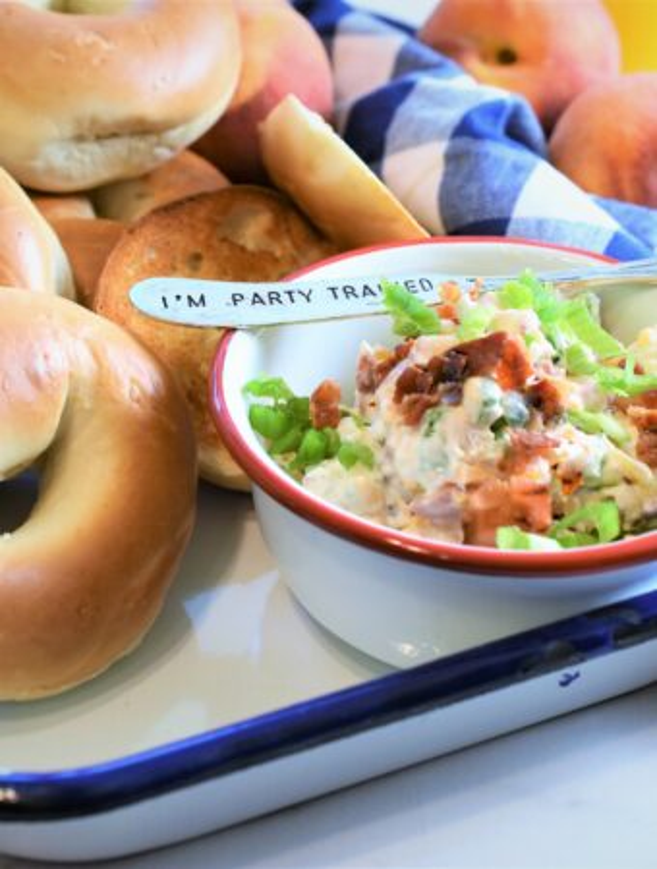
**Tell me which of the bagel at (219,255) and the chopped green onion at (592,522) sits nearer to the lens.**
The chopped green onion.

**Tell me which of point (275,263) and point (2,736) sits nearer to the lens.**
Point (2,736).

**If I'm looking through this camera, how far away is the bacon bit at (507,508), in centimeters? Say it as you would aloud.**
Forty-four centimetres.

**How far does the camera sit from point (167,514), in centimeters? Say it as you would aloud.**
Forty-eight centimetres.

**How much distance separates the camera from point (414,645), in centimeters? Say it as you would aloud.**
Forty-six centimetres.

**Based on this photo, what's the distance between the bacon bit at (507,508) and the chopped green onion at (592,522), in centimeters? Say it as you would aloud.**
Two centimetres.

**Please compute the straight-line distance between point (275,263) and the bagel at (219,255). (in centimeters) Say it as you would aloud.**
Two centimetres.

